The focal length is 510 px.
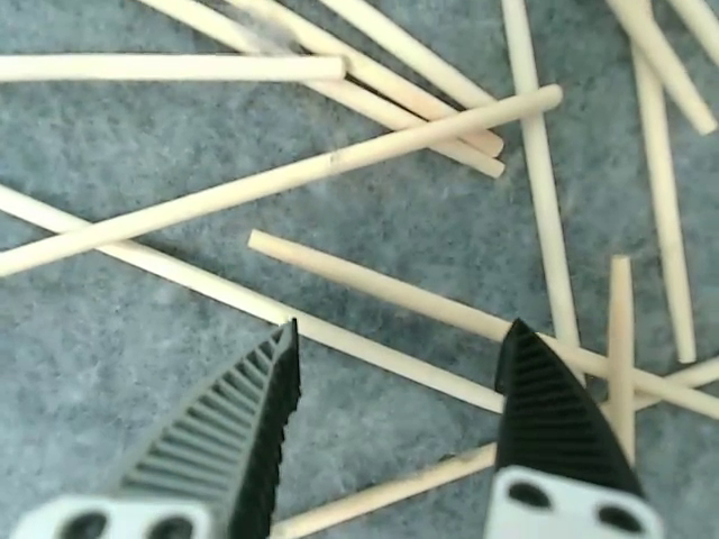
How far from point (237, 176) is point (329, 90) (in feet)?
0.12

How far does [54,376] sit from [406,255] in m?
0.11

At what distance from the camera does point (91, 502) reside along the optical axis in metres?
0.07

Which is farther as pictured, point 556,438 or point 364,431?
point 364,431

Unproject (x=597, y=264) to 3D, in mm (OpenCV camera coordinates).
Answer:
(72, -3, 154)

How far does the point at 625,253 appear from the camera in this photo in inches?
6.07

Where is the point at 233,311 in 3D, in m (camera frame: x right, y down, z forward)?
(-0.038, 0.012, 0.154)

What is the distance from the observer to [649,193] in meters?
0.15

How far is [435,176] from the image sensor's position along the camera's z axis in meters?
0.15

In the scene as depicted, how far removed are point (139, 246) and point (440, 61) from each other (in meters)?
0.10

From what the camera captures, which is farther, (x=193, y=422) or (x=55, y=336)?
(x=55, y=336)

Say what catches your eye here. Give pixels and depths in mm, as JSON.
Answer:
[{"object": "wooden chopsticks", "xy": [338, 157], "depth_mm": 138}]

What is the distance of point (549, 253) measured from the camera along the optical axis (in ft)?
0.49

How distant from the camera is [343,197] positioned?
0.496 feet

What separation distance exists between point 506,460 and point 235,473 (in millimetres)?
45

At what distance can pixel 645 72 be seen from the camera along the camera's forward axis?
0.480 ft

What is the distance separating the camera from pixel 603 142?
0.15m
